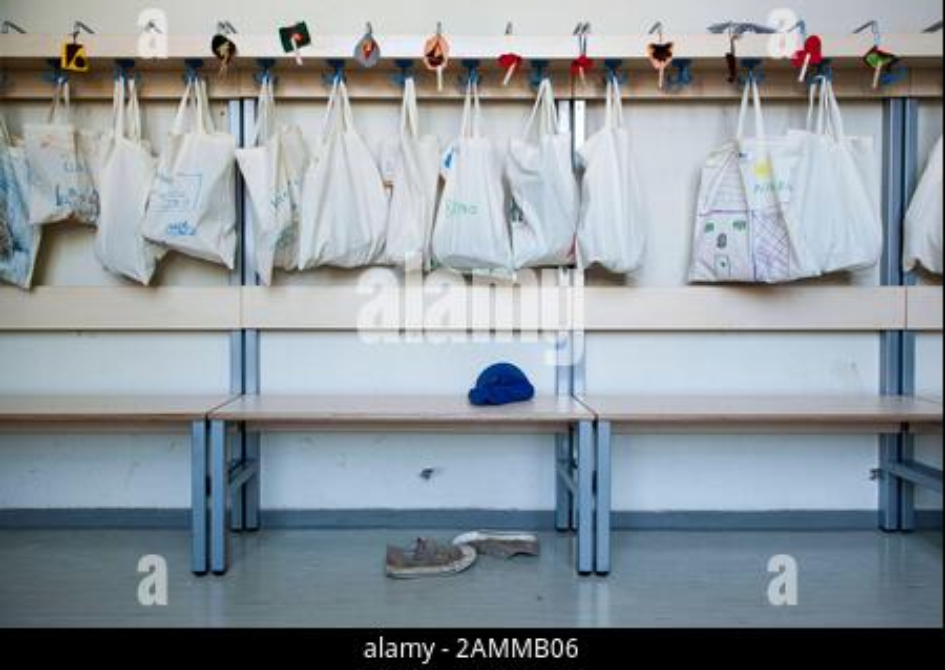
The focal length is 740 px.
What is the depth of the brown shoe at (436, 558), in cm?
211.3
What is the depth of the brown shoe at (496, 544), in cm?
223.5
